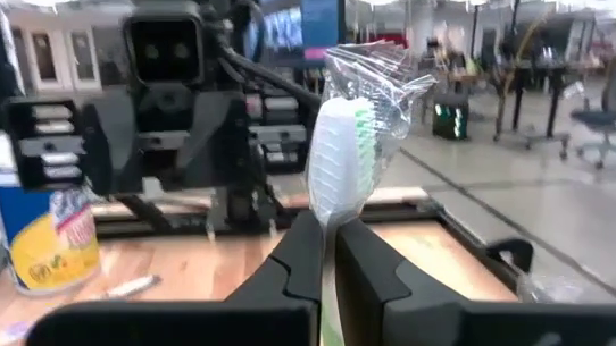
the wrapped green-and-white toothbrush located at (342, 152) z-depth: 86 mm
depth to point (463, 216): 2775 mm
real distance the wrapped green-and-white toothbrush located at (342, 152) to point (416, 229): 632 mm
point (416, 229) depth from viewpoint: 680 mm
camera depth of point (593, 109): 3766 mm
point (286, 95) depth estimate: 241 mm
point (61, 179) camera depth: 224 mm
